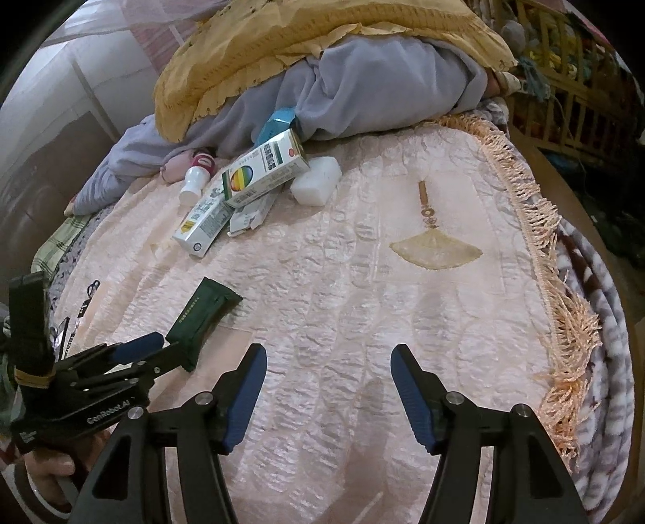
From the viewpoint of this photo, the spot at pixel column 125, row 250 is 0.386 metres away.
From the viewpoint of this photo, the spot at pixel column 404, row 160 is 0.241 metres away.
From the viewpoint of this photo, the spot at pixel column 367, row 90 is 0.211 metres away.
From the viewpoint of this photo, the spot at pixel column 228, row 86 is 0.297 metres away.
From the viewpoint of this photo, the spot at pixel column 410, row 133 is 0.260 metres away.
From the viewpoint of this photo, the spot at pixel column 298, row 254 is 0.236 metres away.
